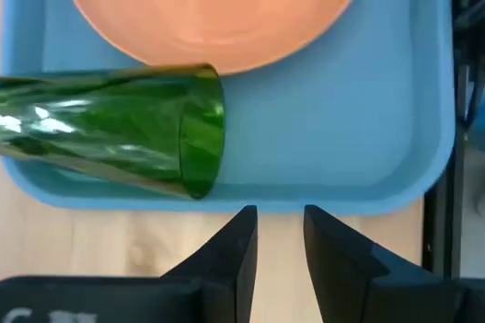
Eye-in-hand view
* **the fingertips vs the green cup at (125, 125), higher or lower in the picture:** lower
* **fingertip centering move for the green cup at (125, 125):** 0.089 meters to the left / 0.017 meters up
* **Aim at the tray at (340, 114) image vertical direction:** up
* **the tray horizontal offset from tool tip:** 0.067 meters to the right
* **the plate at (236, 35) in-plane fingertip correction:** 0.023 meters to the left / 0.077 meters up
